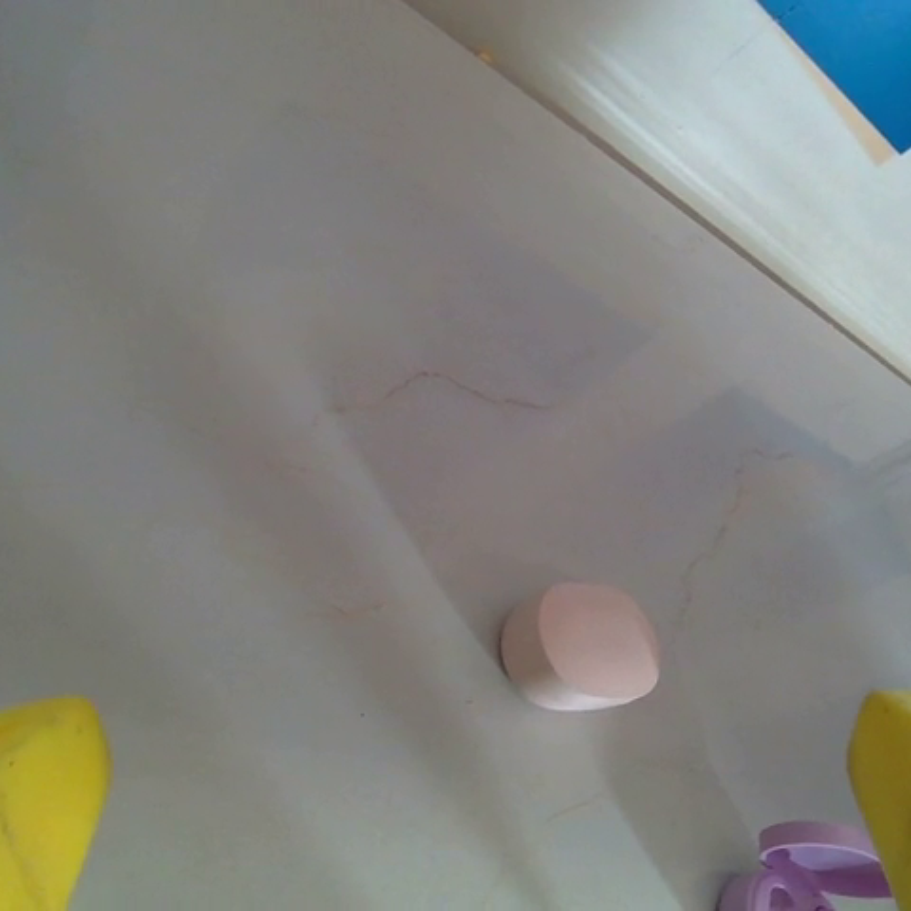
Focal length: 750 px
To hold on to the purple case at (799, 870) for as long as possible while panning, which way should the camera go, left or right? Answer: right
Suppose the image is cut down the middle and the two halves trade places. Would the part of the purple case at (799, 870) then sit in the left-hand half? Answer: yes
